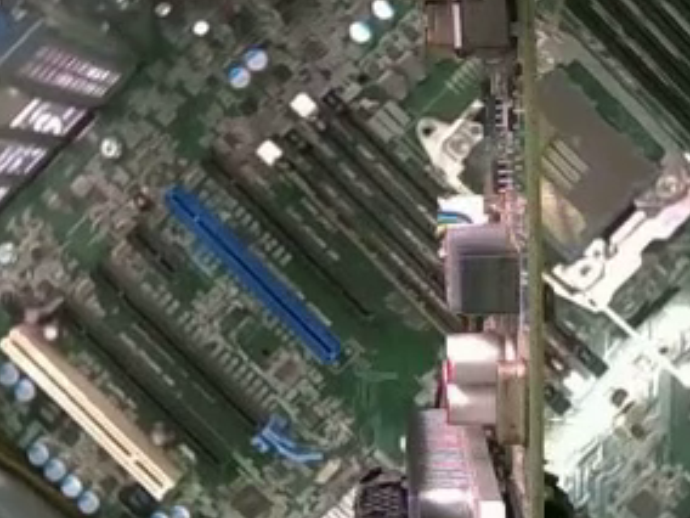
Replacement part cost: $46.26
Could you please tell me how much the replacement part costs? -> The replacement part costs $46.26.
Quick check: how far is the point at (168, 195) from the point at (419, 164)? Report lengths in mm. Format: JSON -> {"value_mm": 97}
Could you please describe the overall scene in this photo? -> The photo is a close view of green circuit boards crowded with electronic components. Long slots run diagonally across the board on the left, and another board stands edge-on towards the right. The picture is somewhat blurry, with a bright, shiny area at the lower right.
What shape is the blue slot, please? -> Long, narrow and straight
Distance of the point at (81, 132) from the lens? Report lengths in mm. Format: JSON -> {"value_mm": 382}
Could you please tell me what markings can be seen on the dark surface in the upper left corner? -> It has blurry, pale markings that are too unclear to read.
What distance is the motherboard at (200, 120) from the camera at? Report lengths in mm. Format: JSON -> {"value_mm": 377}
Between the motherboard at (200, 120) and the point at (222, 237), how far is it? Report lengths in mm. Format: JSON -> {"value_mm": 47}
